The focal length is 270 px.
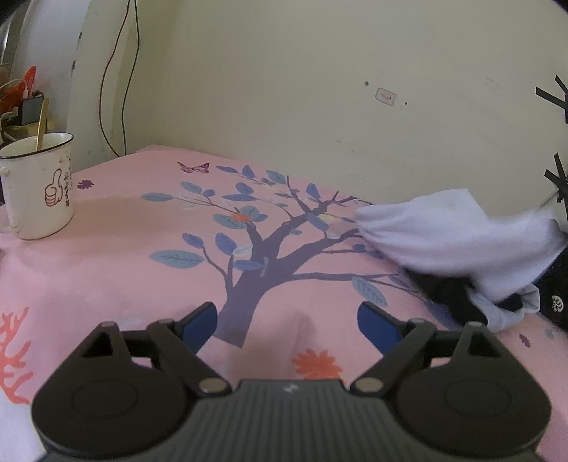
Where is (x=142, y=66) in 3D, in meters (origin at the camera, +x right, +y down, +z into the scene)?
(-0.312, -0.372, 0.399)

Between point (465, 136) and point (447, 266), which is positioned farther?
point (465, 136)

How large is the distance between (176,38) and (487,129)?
645 millimetres

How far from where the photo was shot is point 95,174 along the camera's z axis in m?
0.28

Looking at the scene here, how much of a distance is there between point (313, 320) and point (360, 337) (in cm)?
3.6

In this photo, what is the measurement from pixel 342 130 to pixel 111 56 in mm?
516

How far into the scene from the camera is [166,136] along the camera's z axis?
0.47 metres

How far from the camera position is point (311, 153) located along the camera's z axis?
0.46 meters

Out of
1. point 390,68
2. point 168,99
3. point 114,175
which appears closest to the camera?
point 114,175

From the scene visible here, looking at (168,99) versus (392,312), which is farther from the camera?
(168,99)

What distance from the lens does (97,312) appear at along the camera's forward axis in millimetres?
121

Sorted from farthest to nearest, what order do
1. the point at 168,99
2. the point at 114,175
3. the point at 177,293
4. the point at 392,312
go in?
the point at 168,99, the point at 114,175, the point at 392,312, the point at 177,293

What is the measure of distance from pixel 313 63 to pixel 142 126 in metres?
0.37

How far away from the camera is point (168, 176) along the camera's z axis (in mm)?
342

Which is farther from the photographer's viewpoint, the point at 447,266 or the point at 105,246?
the point at 447,266

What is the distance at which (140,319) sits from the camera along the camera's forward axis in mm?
130

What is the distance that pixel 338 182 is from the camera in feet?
1.58

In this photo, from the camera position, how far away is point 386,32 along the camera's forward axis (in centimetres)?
33.7

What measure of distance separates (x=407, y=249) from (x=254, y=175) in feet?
1.00

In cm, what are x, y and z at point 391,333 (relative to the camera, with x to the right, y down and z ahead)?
(4.4, 3.9, 10.5)

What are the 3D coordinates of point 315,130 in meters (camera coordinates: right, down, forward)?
(0.044, -0.202, 0.444)

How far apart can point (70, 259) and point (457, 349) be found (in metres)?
0.23

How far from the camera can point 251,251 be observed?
232 millimetres
